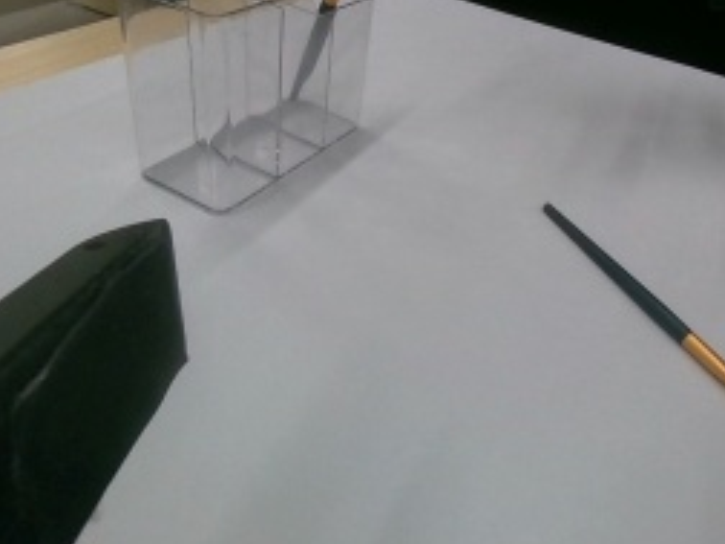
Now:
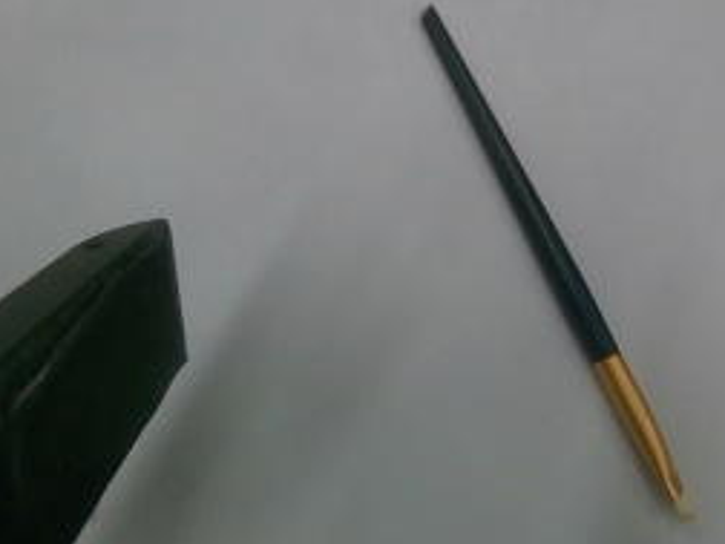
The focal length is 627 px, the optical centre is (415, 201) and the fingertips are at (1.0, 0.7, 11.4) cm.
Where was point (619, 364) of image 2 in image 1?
[695, 338]
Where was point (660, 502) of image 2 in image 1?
out of view
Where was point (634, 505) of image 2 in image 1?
[721, 414]
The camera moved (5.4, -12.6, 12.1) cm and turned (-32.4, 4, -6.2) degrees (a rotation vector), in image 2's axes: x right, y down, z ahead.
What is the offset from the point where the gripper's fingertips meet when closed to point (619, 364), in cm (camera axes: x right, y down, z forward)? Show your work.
Match in image 1: (695, 338)
Lens distortion: small
With the camera's turn undone = (695, 338) rotated by (32.4, -4, 6.2) degrees = (653, 2)
Disparity in y = 2 - 364 = -362 px
Pixels from centre = 2 - 201 = -199 px
Depth = (focal length * move down - pixels from centre * move ahead) / disparity = (627 * (-12.6) - (-199) * 12.1) / (-362) = (-7900.2 - (-2407.9)) / (-362) = -5492.3 / (-362) = 15.2 cm
Right of the camera = (x - centre x) * depth / focal length = (619 - 415) * 15.2 / 627 = 4.9 cm
Down from the camera = (y - centre y) * depth / focal length = (364 - 201) * 15.2 / 627 = 4.0 cm
From the fingertips = (right, down, depth) - fingertips = (4.9, 4.0, 15.2) - (1.0, 0.7, 11.4) = (3.9, 3.3, 3.8) cm
Would closing now pinch that exact spot? no
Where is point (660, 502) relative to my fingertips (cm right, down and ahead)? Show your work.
Match in image 1: out of view, so can't triangulate
Depth by eye: about 14.8 cm
Right of the camera = (x - centre x) * depth / focal length = (660 - 415) * 14.8 / 627 = 5.8 cm
Down from the camera = (y - centre y) * depth / focal length = (502 - 201) * 14.8 / 627 = 7.1 cm
From the fingertips = (right, down, depth) - fingertips = (5.8, 7.1, 14.8) - (1.0, 0.7, 11.4) = (4.8, 6.4, 3.4) cm
Would closing now pinch that exact spot? no
